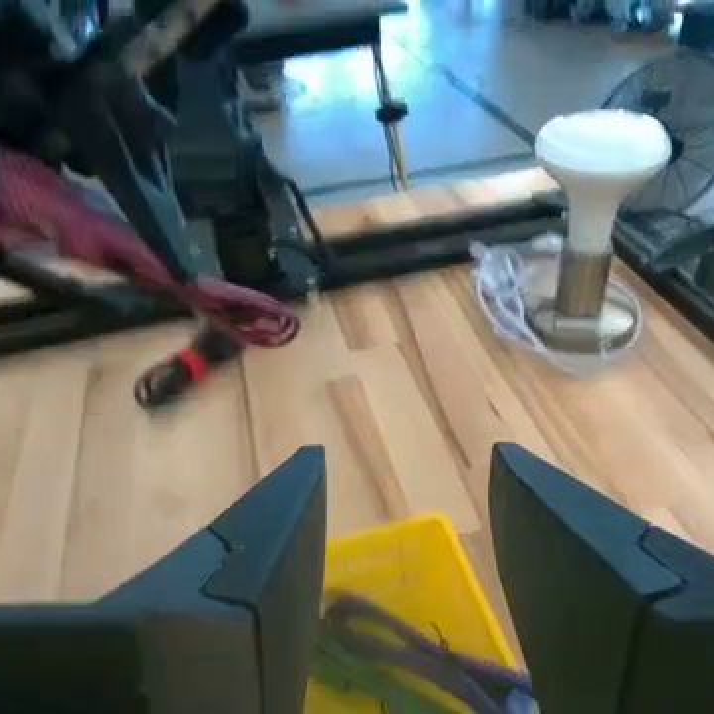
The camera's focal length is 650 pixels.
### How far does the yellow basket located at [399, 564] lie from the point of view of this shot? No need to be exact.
~36cm.

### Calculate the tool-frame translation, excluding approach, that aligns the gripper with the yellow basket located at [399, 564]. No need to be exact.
Right by 2cm; down by 18cm.

